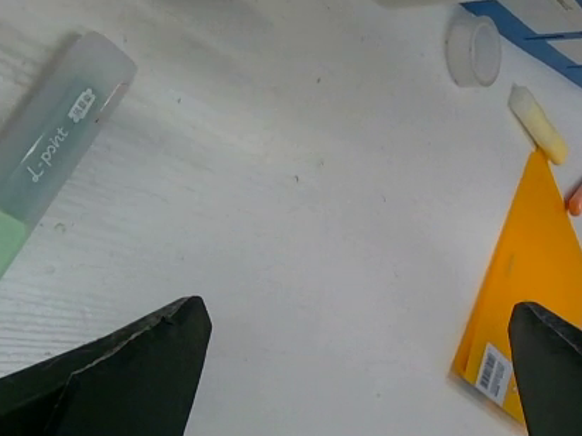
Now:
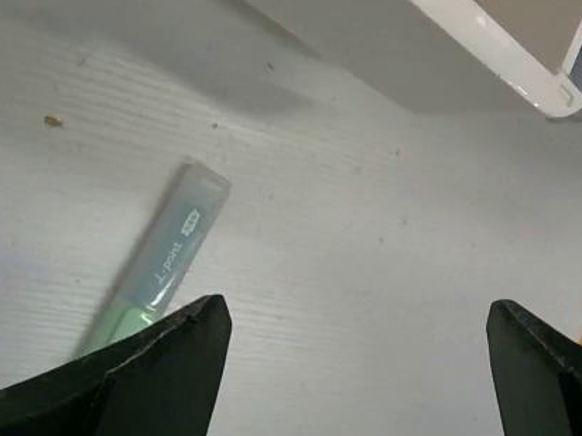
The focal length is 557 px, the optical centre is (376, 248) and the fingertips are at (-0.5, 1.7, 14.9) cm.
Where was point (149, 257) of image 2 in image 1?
[18, 146]
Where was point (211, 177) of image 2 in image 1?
[111, 52]
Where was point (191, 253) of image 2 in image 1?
[80, 147]
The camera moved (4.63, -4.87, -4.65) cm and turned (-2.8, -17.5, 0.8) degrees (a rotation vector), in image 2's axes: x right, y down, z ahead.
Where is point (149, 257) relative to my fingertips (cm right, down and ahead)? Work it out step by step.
In image 1: (18, 146)
Lens distortion: small
Corrected for the turn = (18, 146) rotated by (2.8, 17.5, -0.8) degrees = (221, 136)
Shift in y = 136 − 257 = -121 px
Pixels from centre = 136 − 248 = -112 px
Depth = (focal length × move down − pixels from centre × move ahead) / shift = (557 × (-4.87) − (-112) × (-4.65)) / (-121) = (-2712.59 − 520.8) / (-121) = -3233.39 / (-121) = 26.7 cm
Right of the camera = (x − centre x) × depth / focal length = (149 − 376) × 26.7 / 557 = -10.9 cm
Down from the camera = (y − centre y) × depth / focal length = (257 − 248) × 26.7 / 557 = 0.4 cm
Offset = (right, down, depth) − fingertips = (-10.9, 0.4, 26.7) − (-0.5, 1.7, 14.9) = (-10.4, -1.3, 11.8) cm
Would the fingertips close on that exact spot? no
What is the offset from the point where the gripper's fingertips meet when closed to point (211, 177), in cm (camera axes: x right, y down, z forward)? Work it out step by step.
In image 1: (111, 52)
Lens distortion: small
Corrected for the turn = (111, 52) rotated by (2.8, 17.5, -0.8) degrees = (293, 42)
Shift in y = 42 − 177 = -135 px
Pixels from centre = 42 − 248 = -206 px
Depth = (focal length × move down − pixels from centre × move ahead) / shift = (557 × (-4.87) − (-206) × (-4.65)) / (-135) = (-2712.59 − 957.9) / (-135) = -3670.49 / (-135) = 27.2 cm
Right of the camera = (x − centre x) × depth / focal length = (211 − 376) × 27.2 / 557 = -8.1 cm
Down from the camera = (y − centre y) × depth / focal length = (177 − 248) × 27.2 / 557 = -3.5 cm
Offset = (right, down, depth) − fingertips = (-8.1, -3.5, 27.2) − (-0.5, 1.7, 14.9) = (-7.6, -5.2, 12.3) cm
Would the fingertips close on that exact spot? no
